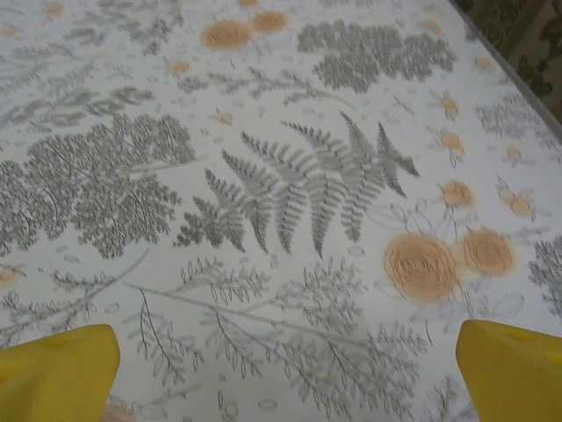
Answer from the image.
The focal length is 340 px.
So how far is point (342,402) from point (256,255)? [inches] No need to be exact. Somewhere around 3 inches.
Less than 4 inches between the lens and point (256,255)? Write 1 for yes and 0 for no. 0
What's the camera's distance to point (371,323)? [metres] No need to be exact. Approximately 0.17 metres.
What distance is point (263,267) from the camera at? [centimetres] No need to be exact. 19 centimetres or so.
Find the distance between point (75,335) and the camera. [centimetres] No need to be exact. Point (75,335) sits about 8 centimetres away.
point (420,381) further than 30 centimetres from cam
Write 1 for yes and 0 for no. 0
